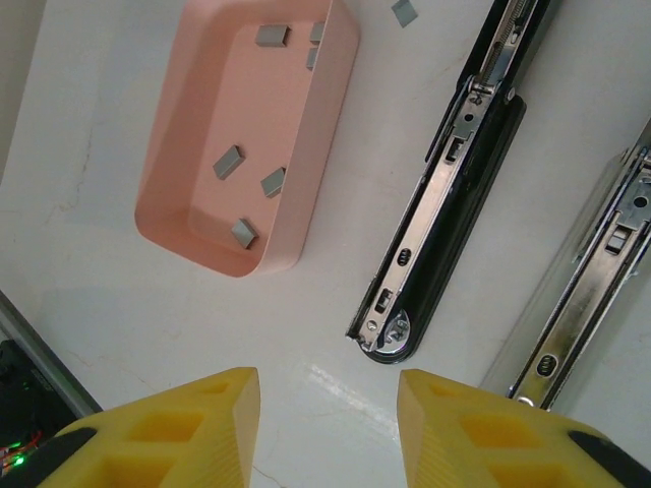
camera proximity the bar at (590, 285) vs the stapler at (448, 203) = bar
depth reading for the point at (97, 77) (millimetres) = 417
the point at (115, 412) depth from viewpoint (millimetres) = 68
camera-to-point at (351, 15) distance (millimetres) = 227
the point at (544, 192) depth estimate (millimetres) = 187
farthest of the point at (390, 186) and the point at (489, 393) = point at (390, 186)
